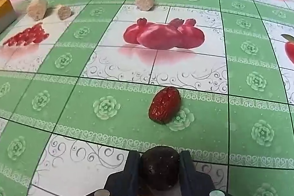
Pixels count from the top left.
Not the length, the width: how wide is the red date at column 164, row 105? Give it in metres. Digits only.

0.021

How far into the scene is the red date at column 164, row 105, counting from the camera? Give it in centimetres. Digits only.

14.3

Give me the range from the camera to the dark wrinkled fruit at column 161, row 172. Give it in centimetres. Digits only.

11.0

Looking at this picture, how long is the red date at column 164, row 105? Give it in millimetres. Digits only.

30

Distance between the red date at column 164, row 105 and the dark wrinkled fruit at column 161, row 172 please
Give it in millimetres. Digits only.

50

